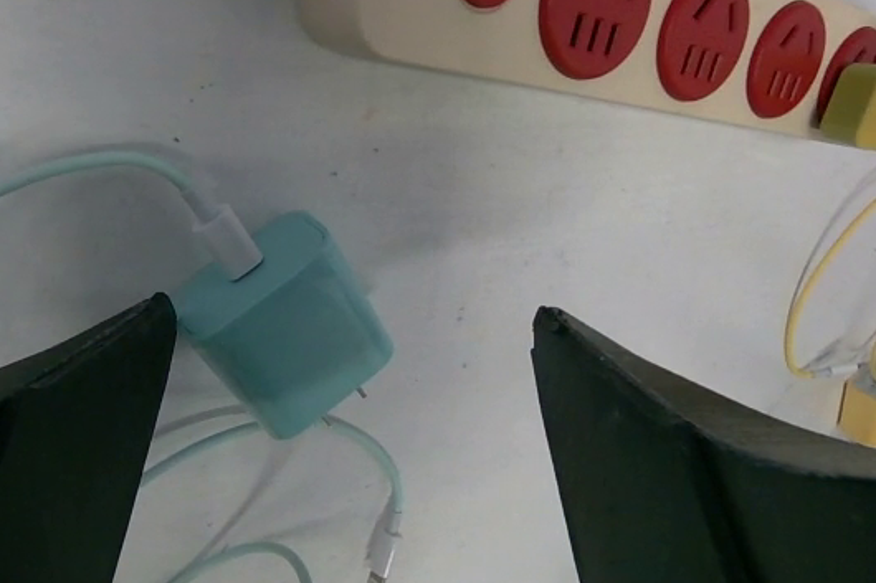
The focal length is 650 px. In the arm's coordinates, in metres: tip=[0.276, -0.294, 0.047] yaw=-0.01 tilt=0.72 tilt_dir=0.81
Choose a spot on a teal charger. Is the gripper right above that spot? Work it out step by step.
Teal charger: pixel (286, 327)
Where the gripper would land: (332, 299)
Error right in the picture ~ -0.012 m
Error up in the picture ~ -0.004 m
Picture right, in the arm's axes = (cos(yaw), sin(yaw)) = (cos(-0.01), sin(-0.01)) = (1.000, -0.010)
Picture up, in the arm's axes = (-sin(yaw), cos(yaw)) = (0.010, 1.000)
Move = error right * picture right + error up * picture up = -0.012 * (1.000, -0.010) + (-0.004) * (0.010, 1.000) = (-0.012, -0.004) m
New position = tip + move = (0.276, -0.294) + (-0.012, -0.004) = (0.264, -0.298) m
Distance to move = sqrt((-0.012)**2 + (-0.004)**2) = 0.013 m
Lined up (within 0.02 m)? 0.013 < 0.02, so yes
